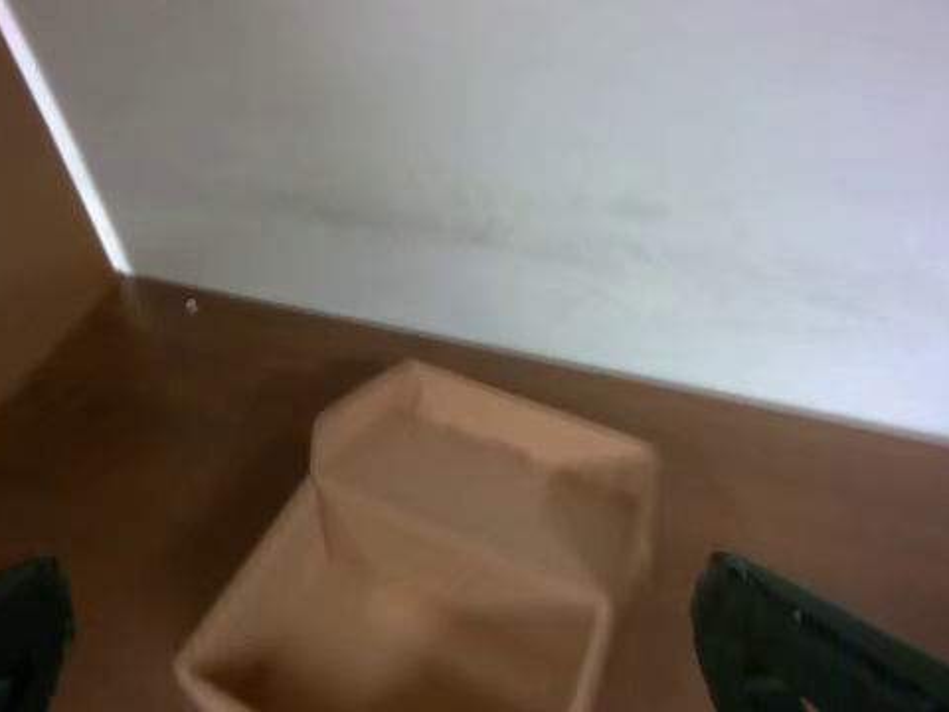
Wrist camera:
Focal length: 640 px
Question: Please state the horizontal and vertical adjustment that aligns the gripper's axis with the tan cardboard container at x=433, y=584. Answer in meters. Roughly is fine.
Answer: Shift 0.03 m to the right and 0.25 m down.

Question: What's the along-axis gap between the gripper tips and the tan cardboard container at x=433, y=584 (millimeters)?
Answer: 248 mm from the fingertips.

